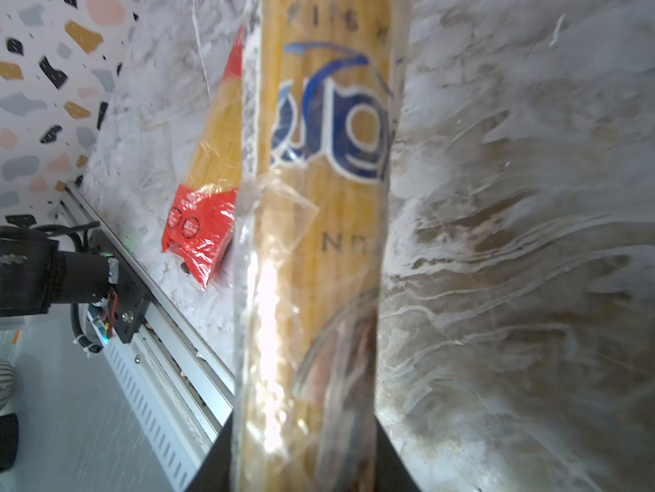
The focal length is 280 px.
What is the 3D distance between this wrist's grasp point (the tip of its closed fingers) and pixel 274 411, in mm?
49

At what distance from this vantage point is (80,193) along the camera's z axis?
480 millimetres

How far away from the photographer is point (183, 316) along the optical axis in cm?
29.4

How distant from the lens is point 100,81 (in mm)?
503

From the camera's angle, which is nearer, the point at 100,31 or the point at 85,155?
the point at 100,31

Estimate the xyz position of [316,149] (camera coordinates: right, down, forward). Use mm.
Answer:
(-2, -17, 52)

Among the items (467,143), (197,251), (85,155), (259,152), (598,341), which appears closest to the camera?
(259,152)

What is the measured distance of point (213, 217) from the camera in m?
0.26

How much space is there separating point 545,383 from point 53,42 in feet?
2.52

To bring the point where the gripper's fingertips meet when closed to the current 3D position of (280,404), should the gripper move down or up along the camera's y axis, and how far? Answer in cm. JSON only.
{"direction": "up", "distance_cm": 2.3}

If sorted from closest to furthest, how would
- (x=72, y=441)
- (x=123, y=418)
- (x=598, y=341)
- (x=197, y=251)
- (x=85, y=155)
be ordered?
(x=598, y=341)
(x=197, y=251)
(x=123, y=418)
(x=72, y=441)
(x=85, y=155)

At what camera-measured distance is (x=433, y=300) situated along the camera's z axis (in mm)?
183

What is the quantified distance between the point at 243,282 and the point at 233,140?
0.758 feet

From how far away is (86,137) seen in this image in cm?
51.6

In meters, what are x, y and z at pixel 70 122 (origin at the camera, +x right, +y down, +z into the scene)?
(-0.504, -0.226, 0.489)

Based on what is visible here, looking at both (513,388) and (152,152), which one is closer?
(513,388)

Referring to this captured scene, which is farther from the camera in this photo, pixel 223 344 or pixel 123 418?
pixel 123 418

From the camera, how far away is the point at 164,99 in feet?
1.24

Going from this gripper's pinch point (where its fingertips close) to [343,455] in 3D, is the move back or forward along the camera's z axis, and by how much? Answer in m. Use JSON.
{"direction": "back", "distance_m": 0.042}

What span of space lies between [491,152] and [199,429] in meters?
0.32

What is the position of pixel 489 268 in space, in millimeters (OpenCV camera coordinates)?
(94, 12, 173)

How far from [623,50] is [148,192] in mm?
455

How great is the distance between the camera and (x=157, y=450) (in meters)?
0.28

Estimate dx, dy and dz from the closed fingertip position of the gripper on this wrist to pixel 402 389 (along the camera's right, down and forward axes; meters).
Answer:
(0.058, 0.036, 0.090)

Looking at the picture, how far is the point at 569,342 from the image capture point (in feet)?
0.50

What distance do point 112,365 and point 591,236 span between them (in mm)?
482

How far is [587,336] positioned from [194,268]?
0.28 metres
